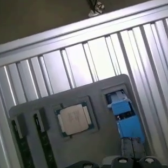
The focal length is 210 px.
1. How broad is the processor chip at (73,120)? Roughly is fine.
Around 5 cm.
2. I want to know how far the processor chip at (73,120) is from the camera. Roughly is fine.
Around 33 cm.
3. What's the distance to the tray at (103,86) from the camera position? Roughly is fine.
Around 35 cm.
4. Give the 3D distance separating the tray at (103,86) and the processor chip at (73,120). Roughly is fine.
Around 7 cm.
